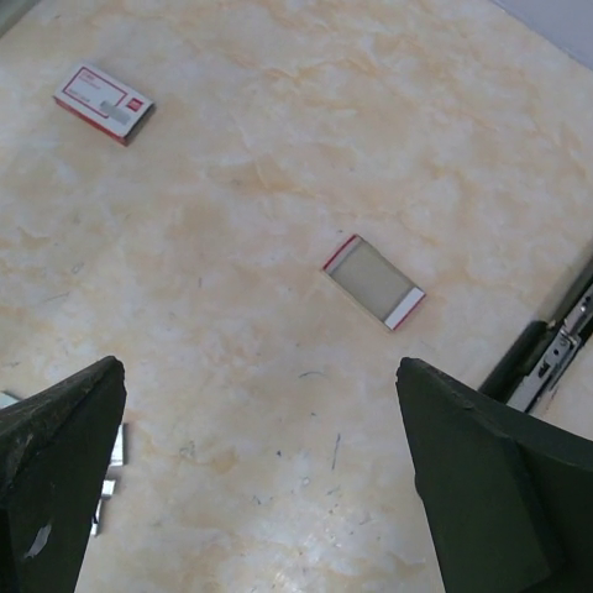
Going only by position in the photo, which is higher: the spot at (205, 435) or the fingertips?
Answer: In the photo, the fingertips appear higher than the spot at (205, 435).
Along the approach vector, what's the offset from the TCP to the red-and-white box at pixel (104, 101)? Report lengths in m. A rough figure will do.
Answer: Estimated 0.27 metres.
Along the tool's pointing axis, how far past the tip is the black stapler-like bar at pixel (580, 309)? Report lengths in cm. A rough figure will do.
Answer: I'd say 13 centimetres.
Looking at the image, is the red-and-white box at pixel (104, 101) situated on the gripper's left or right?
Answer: For the red-and-white box at pixel (104, 101), it's left.
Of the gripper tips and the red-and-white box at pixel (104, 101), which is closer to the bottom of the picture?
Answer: The gripper tips are nearer the bottom of the picture than the red-and-white box at pixel (104, 101).
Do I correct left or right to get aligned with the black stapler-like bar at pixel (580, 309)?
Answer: Confirmed: right.
